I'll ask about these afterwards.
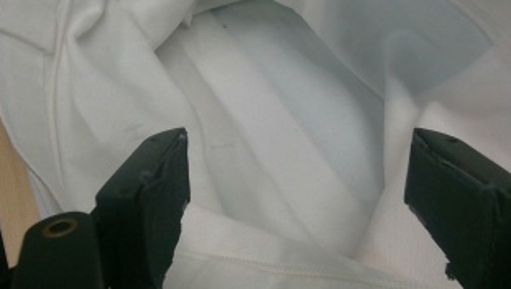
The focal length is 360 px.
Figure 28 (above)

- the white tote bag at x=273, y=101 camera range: 244 mm
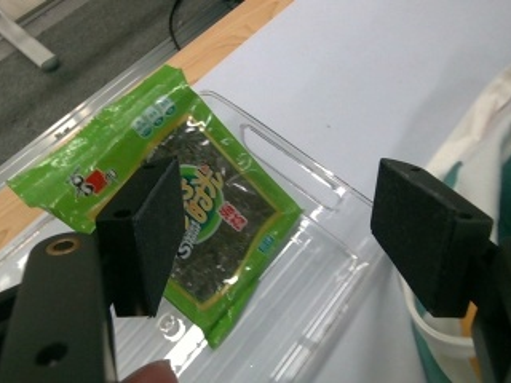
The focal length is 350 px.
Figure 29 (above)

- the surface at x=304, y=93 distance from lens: 334 mm
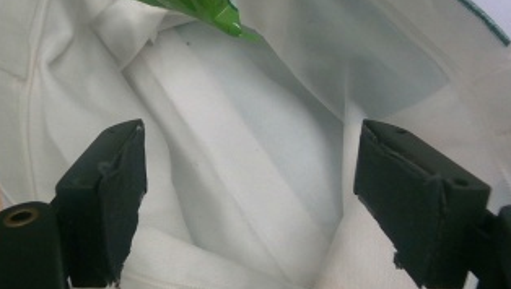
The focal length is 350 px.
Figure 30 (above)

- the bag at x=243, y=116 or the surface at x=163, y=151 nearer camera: The surface at x=163, y=151
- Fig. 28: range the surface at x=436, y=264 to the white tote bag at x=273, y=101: 143 mm
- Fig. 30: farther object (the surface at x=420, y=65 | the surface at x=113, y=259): The surface at x=420, y=65
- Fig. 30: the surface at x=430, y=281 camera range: 79 mm
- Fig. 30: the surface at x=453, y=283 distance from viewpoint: 79 mm
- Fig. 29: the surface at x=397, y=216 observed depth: 97 mm
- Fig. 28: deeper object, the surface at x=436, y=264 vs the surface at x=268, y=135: The surface at x=268, y=135
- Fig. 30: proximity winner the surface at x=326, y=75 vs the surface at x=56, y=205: The surface at x=56, y=205
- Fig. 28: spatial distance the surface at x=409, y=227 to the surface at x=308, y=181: 73 mm
